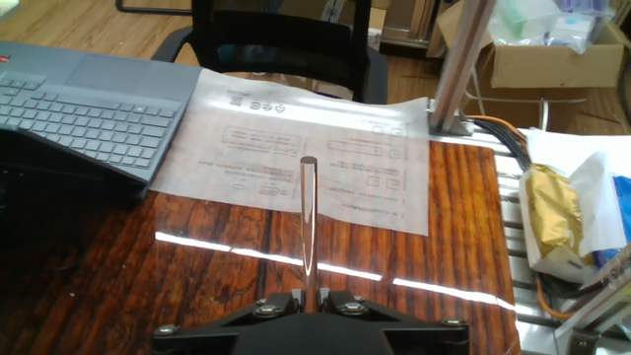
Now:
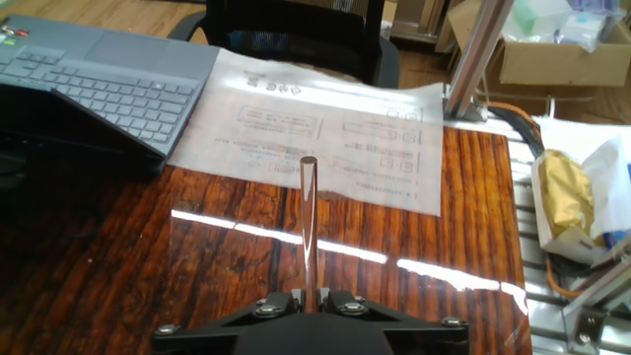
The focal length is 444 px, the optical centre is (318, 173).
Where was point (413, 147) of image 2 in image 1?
[399, 164]
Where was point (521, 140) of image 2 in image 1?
[508, 153]
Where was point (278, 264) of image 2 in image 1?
[263, 293]
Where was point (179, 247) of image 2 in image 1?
[163, 277]
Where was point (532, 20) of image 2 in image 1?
[521, 23]
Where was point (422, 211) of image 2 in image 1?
[409, 231]
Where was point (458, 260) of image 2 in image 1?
[447, 282]
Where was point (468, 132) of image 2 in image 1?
[455, 146]
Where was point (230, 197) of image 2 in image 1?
[214, 223]
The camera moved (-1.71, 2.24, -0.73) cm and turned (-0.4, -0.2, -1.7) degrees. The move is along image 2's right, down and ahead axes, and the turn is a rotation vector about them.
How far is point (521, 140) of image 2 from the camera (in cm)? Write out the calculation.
Same point in image 1: (508, 153)
Lens distortion: small
Without the rotation = (508, 153) rotated by (0.4, 0.2, 1.7) degrees = (510, 156)
Parallax in y = 156 - 140 = 16 px
Pixels from centre = 156 - 173 = -17 px
Depth = (focal length * move down - pixels from centre * move ahead) / parallax = (444 * 2.24 - (-17) * (-0.73)) / 16 = (994.56 - 12.41) / 16 = 982.15 / 16 = 61.4 cm
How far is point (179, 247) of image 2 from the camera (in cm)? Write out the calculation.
Same point in image 1: (163, 277)
Lens distortion: small
Without the rotation = (163, 277) rotated by (0.4, 0.2, 1.7) degrees = (162, 269)
Parallax in y = 269 - 247 = 22 px
Pixels from centre = 269 - 173 = 96 px
Depth = (focal length * move down - pixels from centre * move ahead) / parallax = (444 * 2.24 - 96 * (-0.73)) / 22 = (994.56 - (-70.08)) / 22 = 1064.64 / 22 = 48.4 cm
